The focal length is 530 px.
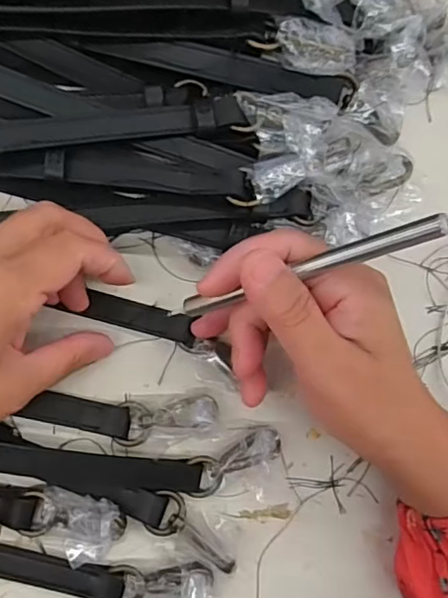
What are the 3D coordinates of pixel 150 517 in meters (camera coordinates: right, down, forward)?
(-0.039, 0.114, 0.275)

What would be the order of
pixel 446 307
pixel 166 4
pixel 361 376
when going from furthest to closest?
1. pixel 446 307
2. pixel 166 4
3. pixel 361 376

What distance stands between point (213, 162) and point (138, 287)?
0.258ft

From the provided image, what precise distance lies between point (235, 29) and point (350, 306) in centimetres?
16.0

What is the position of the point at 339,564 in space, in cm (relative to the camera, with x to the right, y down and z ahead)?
(6.5, 15.1, 29.9)

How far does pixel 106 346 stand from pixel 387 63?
21.7 cm

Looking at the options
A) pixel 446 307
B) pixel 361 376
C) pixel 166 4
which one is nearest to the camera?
pixel 361 376

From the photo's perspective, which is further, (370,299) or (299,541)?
(299,541)

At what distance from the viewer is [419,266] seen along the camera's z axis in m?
0.324

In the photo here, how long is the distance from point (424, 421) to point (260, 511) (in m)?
0.109

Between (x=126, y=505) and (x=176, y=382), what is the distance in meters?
0.069

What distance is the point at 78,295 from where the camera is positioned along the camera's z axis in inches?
11.03

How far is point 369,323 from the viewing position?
22.4 centimetres

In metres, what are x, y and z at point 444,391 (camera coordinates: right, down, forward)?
(0.130, 0.055, 0.315)

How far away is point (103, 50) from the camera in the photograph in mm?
290

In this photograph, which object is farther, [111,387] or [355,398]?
[111,387]

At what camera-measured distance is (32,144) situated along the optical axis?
0.868 ft

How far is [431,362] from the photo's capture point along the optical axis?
0.317m

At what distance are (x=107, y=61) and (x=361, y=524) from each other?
294 millimetres

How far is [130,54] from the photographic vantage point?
0.950ft

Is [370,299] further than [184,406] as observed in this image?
No

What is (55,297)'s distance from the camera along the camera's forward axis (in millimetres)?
278

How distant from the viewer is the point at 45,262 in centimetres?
22.9
